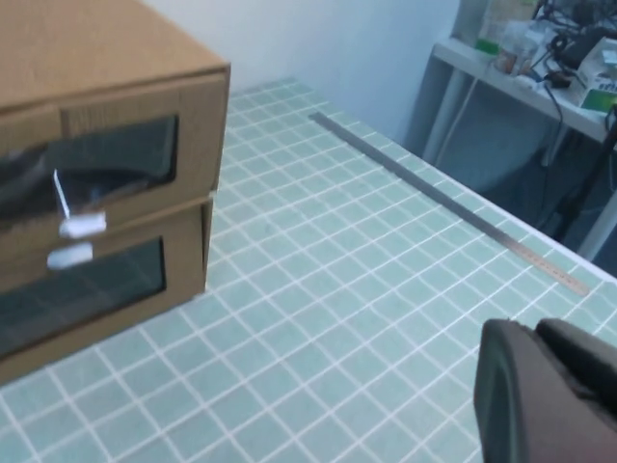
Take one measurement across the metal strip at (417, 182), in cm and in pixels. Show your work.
Actual size ≈ 51.0 cm
Opposite edges: (312, 114), (587, 293)
Size in pixels = √((587 - 312)² + (293 - 114)²) = 328 px
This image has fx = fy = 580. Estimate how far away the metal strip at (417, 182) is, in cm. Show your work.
Distance from the camera = focal length · actual size / size in pixels = 580 · 51.0 / 328 = 90.2 cm
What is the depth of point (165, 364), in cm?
59.0
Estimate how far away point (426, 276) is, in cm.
74.1
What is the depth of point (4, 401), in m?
0.539
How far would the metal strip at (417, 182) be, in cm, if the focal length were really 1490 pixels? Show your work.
Distance from the camera = focal length · actual size / size in pixels = 1490 · 51.0 / 328 = 231.7 cm
